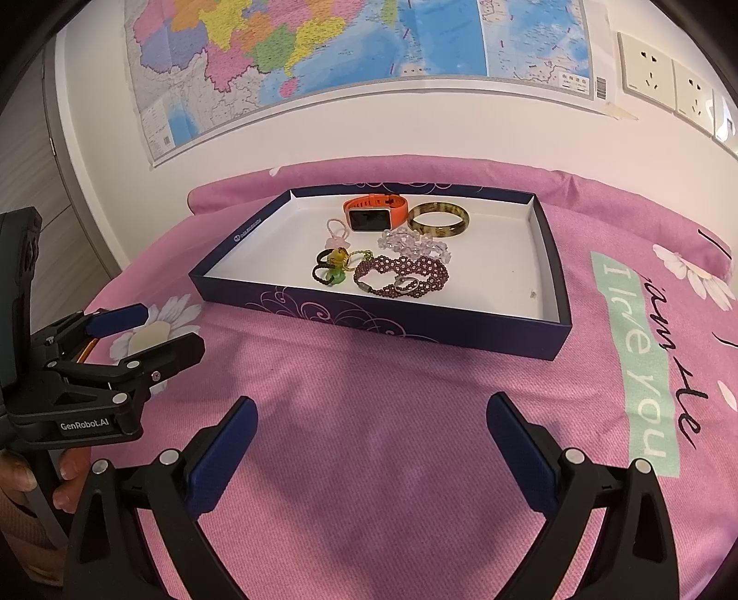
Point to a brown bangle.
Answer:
(438, 220)

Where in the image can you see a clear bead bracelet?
(412, 244)

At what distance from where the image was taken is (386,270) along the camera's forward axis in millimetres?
219

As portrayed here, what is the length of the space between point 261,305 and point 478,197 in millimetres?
233

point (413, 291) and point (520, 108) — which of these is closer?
point (413, 291)

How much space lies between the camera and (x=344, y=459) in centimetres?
12.5

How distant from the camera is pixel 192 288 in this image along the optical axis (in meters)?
0.260

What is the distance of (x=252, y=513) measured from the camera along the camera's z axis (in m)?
0.107

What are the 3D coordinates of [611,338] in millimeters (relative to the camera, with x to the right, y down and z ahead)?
(165, 13, 141)

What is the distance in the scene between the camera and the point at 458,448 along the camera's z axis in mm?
121

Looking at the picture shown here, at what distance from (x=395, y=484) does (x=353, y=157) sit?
39.3cm

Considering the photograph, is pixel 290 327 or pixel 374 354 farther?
pixel 290 327

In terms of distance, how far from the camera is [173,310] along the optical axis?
9.42 inches

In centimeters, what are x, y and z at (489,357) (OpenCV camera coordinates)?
(6.9, 2.2, 15.3)

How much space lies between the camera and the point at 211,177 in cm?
47.7

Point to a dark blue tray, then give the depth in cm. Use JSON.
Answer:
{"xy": [369, 318], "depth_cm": 17.1}

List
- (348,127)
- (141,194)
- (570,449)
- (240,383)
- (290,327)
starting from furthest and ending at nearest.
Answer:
(141,194) > (348,127) > (290,327) > (240,383) > (570,449)

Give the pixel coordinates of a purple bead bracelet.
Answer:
(401,275)

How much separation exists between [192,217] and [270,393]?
482 millimetres

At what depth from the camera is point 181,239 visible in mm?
378

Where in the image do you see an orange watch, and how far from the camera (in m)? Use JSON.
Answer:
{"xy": [376, 214], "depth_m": 0.254}

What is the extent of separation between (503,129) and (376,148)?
0.175 metres
